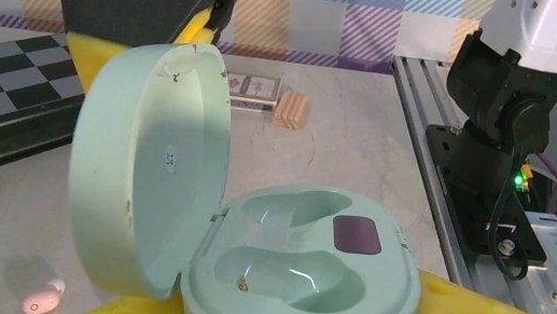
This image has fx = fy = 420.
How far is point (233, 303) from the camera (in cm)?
5.9
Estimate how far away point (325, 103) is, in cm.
54.7
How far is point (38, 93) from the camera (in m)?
0.416
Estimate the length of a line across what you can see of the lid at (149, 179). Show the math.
Actual span ≈ 3.7 cm
Opposite edges: (149, 46), (149, 297)
Span in the image = 297 - 46 = 251 px
